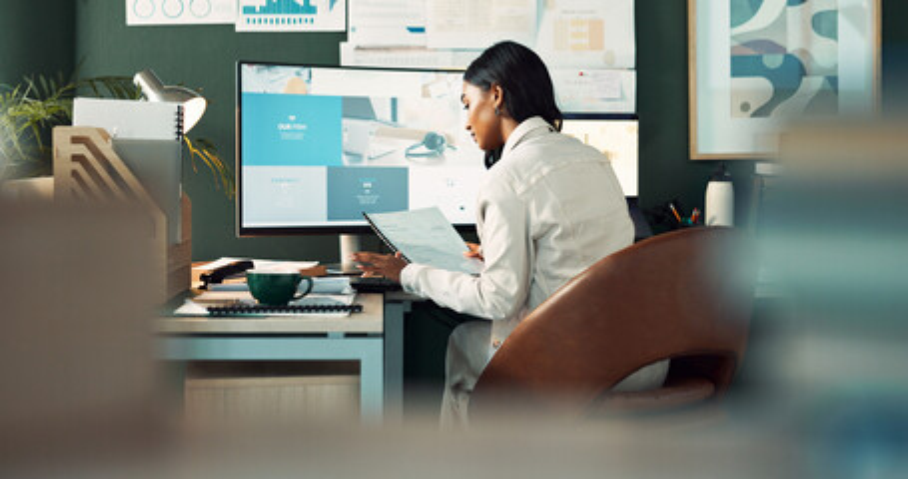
Which of the two, the brown leather office chair at pixel (631, 330) or the woman sitting at desk at pixel (519, 218), is further from the camera?
(A) the woman sitting at desk (B) the brown leather office chair
-> A
